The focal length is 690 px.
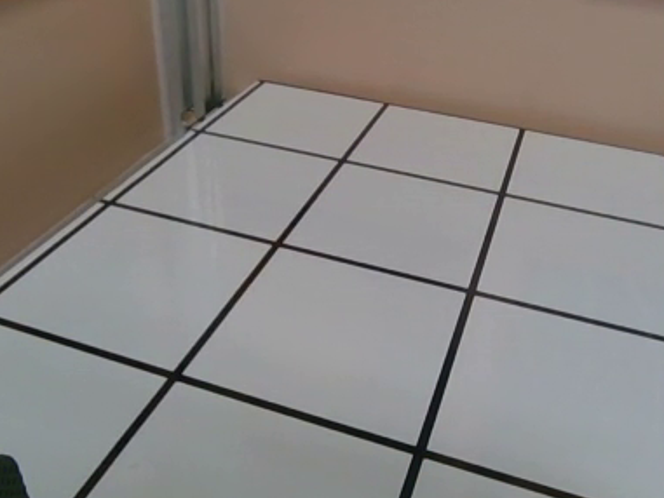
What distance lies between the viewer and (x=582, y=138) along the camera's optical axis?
0.480 m

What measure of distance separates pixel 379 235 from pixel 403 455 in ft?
0.467

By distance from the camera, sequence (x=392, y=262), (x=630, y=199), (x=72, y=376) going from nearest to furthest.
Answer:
(x=72, y=376), (x=392, y=262), (x=630, y=199)

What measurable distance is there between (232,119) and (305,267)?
17.8 cm

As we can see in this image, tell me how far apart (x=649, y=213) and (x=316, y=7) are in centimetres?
26.8

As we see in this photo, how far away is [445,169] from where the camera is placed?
42.8 cm

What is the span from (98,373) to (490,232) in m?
0.211

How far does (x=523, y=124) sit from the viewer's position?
0.490m

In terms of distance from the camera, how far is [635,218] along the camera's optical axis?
1.273 feet

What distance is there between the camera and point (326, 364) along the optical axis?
284 millimetres

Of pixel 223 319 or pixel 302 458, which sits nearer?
pixel 302 458

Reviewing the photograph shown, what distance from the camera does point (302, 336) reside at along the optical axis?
29.7cm

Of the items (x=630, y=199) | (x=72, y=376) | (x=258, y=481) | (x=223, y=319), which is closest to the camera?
(x=258, y=481)

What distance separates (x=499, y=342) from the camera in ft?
0.982

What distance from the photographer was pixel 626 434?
258mm

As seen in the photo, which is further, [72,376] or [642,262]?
[642,262]

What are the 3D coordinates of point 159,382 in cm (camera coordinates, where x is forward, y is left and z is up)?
(27.3, 6.8, -5.2)

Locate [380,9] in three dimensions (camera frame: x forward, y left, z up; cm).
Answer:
(47.9, -3.4, 16.8)

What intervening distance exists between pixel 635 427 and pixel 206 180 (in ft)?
0.863

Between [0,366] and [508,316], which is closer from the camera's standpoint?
[0,366]

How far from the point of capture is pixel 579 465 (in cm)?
24.6

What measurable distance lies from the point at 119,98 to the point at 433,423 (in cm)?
31.5

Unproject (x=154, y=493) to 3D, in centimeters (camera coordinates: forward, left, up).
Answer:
(23.1, 5.9, -8.1)
